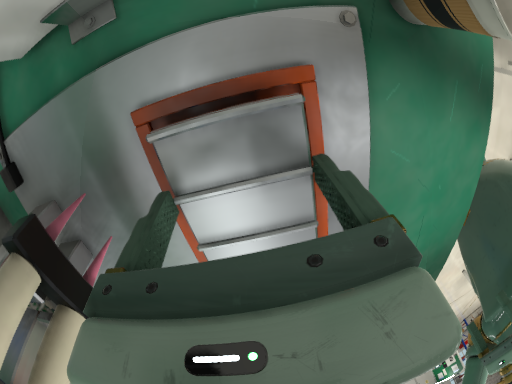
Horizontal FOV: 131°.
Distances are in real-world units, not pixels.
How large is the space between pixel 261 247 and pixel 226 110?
11.5 cm

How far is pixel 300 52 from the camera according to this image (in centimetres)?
14.0

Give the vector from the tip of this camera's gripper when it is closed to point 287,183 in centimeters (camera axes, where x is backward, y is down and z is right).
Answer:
(-0.2, -0.1, 3.2)

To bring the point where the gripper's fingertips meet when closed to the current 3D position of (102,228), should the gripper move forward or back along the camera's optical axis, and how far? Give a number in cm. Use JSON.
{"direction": "forward", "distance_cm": 5.4}

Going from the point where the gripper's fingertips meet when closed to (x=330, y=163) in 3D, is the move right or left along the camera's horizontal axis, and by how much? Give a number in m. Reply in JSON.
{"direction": "right", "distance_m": 0.055}

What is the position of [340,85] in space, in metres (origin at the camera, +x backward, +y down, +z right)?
(-0.154, -0.084, 0.067)

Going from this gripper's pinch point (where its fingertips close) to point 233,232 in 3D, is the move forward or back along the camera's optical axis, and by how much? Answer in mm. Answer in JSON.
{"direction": "forward", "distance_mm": 22}

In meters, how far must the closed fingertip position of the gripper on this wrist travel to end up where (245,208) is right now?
0.020

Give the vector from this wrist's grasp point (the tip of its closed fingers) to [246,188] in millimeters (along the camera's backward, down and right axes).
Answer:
(5, 2, 4)

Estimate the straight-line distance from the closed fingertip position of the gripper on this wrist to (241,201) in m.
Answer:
0.014

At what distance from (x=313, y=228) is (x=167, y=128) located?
133 mm

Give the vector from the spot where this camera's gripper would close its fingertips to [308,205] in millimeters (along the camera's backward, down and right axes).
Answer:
(-13, 15, 49)

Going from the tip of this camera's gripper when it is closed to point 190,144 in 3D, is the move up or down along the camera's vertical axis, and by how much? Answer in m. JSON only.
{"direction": "up", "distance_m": 0.025}

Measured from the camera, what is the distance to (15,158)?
14.9 centimetres

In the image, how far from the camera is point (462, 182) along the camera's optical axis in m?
0.229

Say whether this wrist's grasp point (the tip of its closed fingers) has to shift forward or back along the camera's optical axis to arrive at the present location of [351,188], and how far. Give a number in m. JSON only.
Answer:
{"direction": "back", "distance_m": 0.050}

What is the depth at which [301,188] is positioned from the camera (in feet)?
0.516

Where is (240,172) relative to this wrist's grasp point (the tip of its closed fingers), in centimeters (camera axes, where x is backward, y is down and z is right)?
(0.5, -0.8, 0.0)

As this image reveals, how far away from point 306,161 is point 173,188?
94mm

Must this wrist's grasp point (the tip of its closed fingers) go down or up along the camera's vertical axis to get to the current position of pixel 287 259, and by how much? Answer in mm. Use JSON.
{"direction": "down", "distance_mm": 24}
